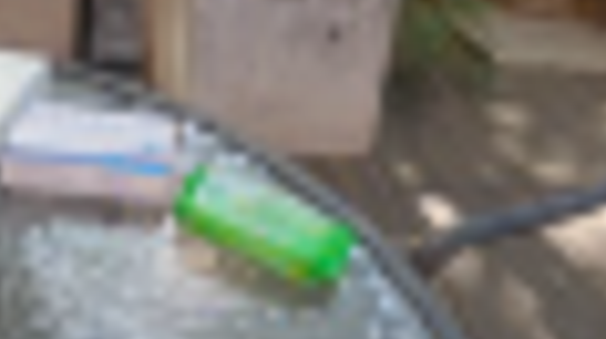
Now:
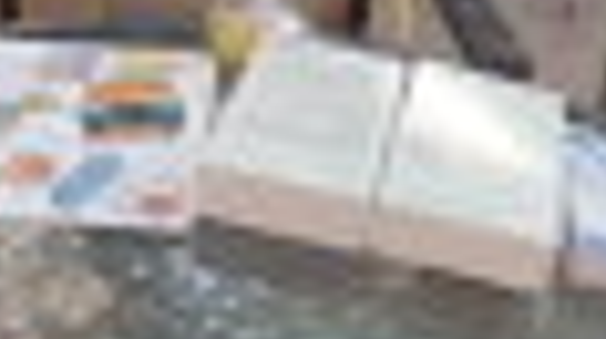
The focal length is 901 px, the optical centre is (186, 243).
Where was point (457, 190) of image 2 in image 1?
out of view
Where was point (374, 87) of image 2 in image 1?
out of view
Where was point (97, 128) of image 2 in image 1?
out of view
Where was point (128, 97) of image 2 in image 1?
out of view
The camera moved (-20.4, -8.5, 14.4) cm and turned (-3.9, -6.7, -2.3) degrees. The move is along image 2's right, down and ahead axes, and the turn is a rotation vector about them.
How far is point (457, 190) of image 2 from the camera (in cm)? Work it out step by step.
In image 1: out of view, so can't triangulate
Depth by eye ≈ 35.9 cm
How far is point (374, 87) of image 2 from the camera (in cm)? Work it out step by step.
In image 1: out of view, so can't triangulate
Depth by eye ≈ 41.2 cm
